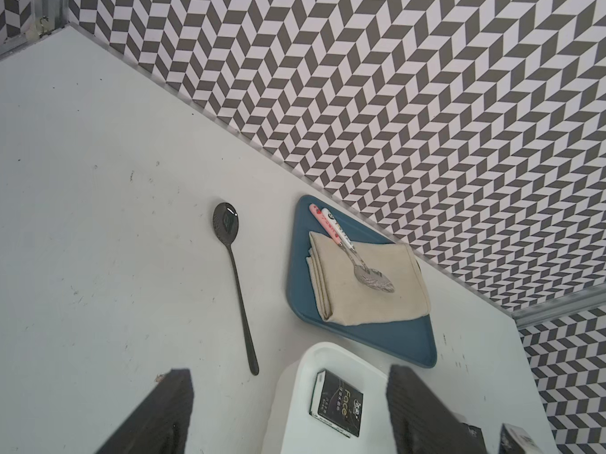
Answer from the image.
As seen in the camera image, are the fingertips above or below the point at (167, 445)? above
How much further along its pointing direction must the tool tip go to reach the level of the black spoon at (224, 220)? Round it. about 31 cm
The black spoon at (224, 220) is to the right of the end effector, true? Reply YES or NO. NO
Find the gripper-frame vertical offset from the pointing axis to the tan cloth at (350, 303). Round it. down 26 cm
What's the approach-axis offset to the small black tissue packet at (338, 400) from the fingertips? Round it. about 16 cm
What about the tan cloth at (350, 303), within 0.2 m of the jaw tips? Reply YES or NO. NO
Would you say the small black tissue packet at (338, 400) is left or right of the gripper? right
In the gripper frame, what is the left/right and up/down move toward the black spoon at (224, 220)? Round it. left 6 cm / down 13 cm
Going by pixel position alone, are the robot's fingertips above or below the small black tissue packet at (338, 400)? above
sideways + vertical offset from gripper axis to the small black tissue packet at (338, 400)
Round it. right 8 cm / down 29 cm
